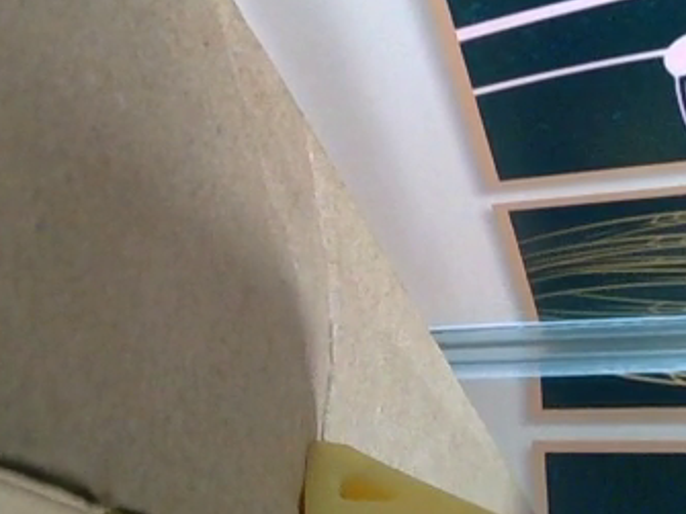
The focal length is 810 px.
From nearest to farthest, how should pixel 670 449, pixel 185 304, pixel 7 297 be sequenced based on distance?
pixel 7 297 → pixel 185 304 → pixel 670 449

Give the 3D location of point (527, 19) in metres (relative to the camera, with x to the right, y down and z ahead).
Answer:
(0.110, -0.143, 0.486)

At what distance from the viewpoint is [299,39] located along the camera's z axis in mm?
508

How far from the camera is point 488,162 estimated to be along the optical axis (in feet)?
2.020

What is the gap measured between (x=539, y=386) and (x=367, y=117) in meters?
0.404

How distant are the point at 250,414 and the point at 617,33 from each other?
1.549ft

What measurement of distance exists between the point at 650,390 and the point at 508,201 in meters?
0.287

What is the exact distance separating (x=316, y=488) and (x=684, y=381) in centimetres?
80.7

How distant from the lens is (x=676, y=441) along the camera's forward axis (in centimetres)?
79.1

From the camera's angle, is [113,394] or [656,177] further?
[656,177]

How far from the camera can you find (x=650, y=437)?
79.9 cm

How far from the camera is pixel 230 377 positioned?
77 millimetres

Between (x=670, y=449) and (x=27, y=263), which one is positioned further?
(x=670, y=449)

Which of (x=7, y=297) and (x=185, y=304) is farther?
(x=185, y=304)

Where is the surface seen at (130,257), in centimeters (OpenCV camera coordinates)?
(-1.8, 0.0, 6.7)

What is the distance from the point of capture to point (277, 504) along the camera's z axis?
0.263 feet

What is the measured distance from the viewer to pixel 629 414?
0.815 meters

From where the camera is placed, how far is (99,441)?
0.057 m

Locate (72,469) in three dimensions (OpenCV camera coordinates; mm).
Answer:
(-18, 14, 53)

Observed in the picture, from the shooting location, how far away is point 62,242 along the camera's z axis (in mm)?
59

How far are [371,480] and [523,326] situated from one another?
78.9 centimetres

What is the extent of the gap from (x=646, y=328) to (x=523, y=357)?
12.1 cm

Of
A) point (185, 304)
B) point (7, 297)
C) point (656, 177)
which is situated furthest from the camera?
point (656, 177)
